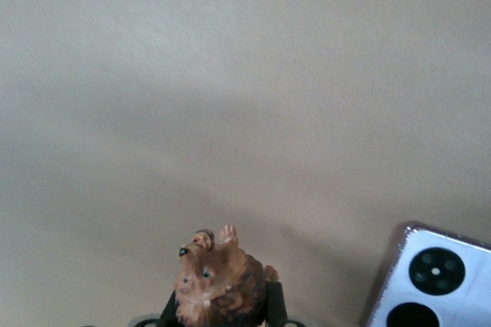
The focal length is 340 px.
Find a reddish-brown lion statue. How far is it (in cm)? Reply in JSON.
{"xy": [217, 295], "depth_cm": 11.3}
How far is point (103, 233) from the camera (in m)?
0.287
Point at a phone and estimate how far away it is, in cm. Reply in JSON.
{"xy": [444, 299], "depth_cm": 20.7}
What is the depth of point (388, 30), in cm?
20.4
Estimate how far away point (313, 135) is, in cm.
22.7
